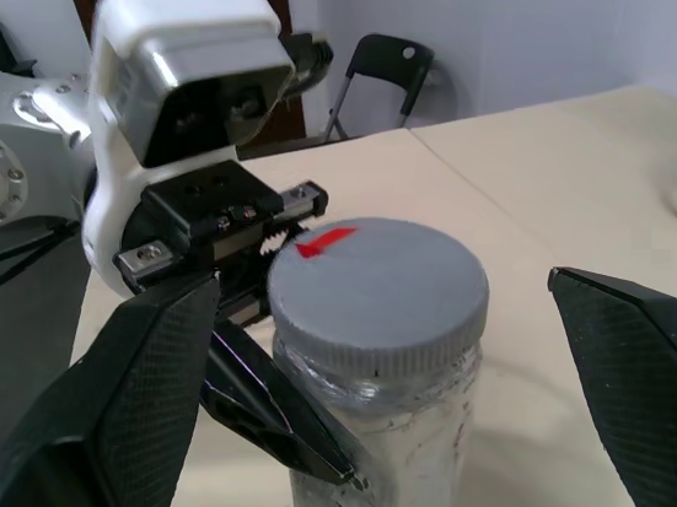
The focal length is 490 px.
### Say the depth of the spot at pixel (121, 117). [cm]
13.8 cm.

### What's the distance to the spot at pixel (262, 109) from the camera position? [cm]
15.0 cm.

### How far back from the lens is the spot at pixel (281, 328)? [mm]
106 mm.

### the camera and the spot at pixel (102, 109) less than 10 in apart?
Yep.

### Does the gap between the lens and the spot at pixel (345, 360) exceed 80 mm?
Yep.

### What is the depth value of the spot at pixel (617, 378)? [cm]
7.7 cm.

